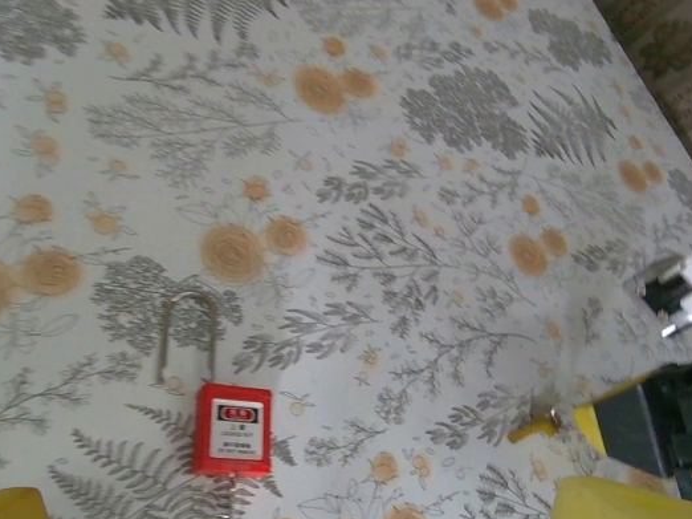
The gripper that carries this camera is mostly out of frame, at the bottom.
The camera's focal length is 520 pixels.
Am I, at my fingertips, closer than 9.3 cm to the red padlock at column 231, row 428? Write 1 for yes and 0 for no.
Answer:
0
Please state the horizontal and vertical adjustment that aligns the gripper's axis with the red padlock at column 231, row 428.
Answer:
left 3.2 cm and down 9.5 cm
